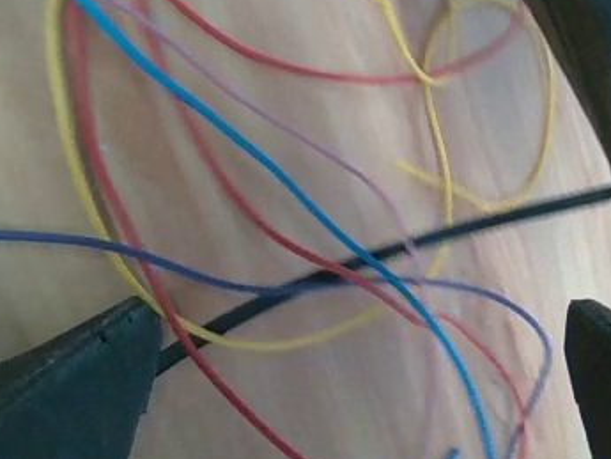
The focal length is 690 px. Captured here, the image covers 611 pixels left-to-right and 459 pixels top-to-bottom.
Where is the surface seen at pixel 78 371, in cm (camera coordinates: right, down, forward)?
(-3.7, 2.3, 11.5)

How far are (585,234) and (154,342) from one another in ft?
0.66

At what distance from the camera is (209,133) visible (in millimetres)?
169

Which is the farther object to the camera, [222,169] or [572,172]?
[572,172]

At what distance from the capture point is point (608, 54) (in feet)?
0.37

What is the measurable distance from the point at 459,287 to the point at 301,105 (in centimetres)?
8.6

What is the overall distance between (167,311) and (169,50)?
0.197 feet

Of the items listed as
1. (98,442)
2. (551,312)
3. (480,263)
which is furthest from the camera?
(551,312)

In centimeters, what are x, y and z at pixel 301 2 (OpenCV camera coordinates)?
(-0.1, -6.2, 18.7)

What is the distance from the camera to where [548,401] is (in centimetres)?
26.4

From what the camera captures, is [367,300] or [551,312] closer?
[367,300]

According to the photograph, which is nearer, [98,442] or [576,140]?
[98,442]

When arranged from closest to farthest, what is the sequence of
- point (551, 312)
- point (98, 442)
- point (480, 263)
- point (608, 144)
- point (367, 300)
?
1. point (98, 442)
2. point (608, 144)
3. point (367, 300)
4. point (480, 263)
5. point (551, 312)

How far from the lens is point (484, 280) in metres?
0.24

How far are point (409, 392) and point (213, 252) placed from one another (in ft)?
0.28

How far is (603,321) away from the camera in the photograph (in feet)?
0.41

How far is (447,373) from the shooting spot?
0.739 feet

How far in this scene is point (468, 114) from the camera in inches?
9.17

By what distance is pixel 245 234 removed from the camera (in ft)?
0.57

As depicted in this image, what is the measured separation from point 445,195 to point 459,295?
0.112 ft

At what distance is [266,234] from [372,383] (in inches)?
2.30

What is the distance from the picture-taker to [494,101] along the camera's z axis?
0.797 feet

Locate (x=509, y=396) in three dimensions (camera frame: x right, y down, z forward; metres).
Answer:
(0.075, 0.061, 0.248)
